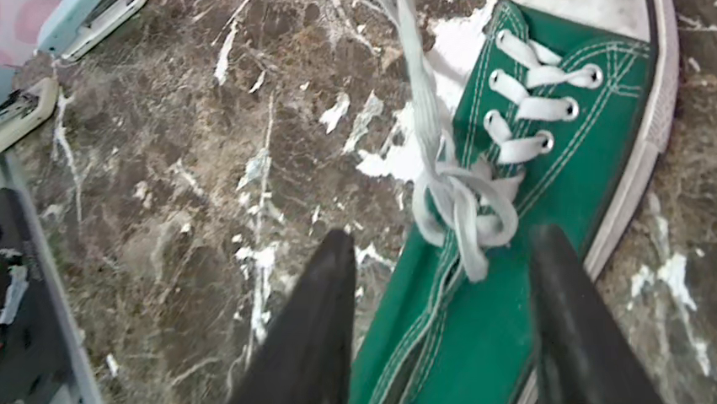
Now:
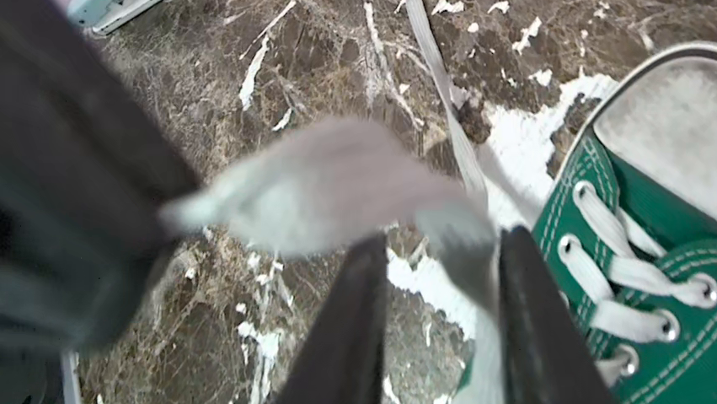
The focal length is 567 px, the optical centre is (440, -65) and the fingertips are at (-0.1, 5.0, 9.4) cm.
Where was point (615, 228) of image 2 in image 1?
[527, 51]
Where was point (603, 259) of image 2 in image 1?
[520, 75]
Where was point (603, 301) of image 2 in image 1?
[523, 99]
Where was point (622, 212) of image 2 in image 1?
[531, 41]
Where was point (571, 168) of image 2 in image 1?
[493, 26]
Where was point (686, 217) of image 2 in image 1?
[574, 31]
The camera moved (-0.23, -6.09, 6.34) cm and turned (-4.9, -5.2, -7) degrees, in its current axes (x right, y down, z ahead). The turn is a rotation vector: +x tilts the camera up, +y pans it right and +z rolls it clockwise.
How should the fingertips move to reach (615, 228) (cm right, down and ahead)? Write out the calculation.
Match in image 1: (527, 51)
Lens distortion: small
Without the rotation = (527, 51) rotated by (4.9, 5.2, 7) degrees = (567, 16)
Parallax in y = 16 - 228 = -212 px
Pixels from centre = 16 - (-65) = 81 px
Depth = (focal length · move down - pixels from centre · move ahead) / parallax = (567 · (-6.09) - 81 · 6.34) / (-212) = (-3453.03 - 513.54) / (-212) = -3966.57 / (-212) = 18.7 cm
Right of the camera ≈ 5.8 cm
Down from the camera ≈ 9.0 cm
Offset = (right, down, depth) - fingertips = (5.8, 9.0, 18.7) - (-0.1, 5.0, 9.4) = (5.9, 4.0, 9.3) cm
Between the fingers? no
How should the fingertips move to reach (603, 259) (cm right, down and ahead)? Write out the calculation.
Match in image 1: (520, 75)
Lens distortion: small
Without the rotation = (520, 75) rotated by (4.9, 5.2, 7) degrees = (556, 38)
Parallax in y = 38 - 259 = -221 px
Pixels from centre = 38 - (-65) = 103 px
Depth = (focal length · move down - pixels from centre · move ahead) / parallax = (567 · (-6.09) - 103 · 6.34) / (-221) = (-3453.03 - 653.02) / (-221) = -4106.05 / (-221) = 18.6 cm
Right of the camera ≈ 5.4 cm
Down from the camera ≈ 9.9 cm
Offset = (right, down, depth) - fingertips = (5.4, 9.9, 18.6) - (-0.1, 5.0, 9.4) = (5.5, 4.9, 9.2) cm
Between the fingers? no
